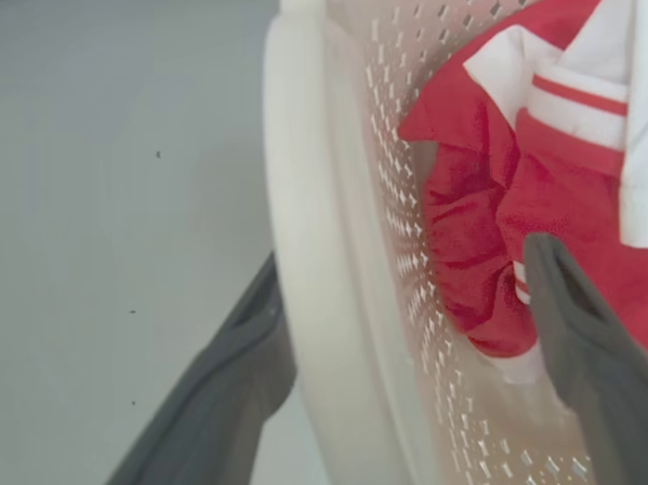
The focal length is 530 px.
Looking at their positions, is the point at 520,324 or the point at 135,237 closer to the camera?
the point at 520,324

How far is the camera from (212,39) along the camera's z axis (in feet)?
0.78

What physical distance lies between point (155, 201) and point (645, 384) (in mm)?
219

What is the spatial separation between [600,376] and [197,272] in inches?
7.86

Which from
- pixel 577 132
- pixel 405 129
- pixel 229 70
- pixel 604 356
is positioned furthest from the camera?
pixel 229 70

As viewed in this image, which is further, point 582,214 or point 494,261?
point 494,261

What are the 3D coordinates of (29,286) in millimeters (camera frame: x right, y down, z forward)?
(-126, 18, 258)

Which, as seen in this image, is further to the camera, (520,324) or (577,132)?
(520,324)

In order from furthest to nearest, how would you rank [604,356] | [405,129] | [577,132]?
[405,129] > [577,132] > [604,356]

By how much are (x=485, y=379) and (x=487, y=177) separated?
0.08 metres

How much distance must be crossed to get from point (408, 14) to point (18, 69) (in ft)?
0.64

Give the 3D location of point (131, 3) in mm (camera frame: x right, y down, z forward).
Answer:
(-86, -108, 243)

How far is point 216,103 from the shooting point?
0.785 ft

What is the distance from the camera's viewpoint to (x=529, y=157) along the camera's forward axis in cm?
15.5

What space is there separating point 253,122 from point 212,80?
0.03 metres

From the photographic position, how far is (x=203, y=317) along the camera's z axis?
0.806 feet

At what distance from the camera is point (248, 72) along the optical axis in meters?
0.24

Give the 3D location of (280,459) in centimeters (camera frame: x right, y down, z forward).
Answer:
(-1.7, 9.1, 24.4)

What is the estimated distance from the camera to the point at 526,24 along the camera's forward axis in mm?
160

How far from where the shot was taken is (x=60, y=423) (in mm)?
259

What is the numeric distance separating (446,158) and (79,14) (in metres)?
0.18

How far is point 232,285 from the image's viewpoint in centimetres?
24.3

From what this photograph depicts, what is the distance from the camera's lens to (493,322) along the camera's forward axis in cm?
18.5
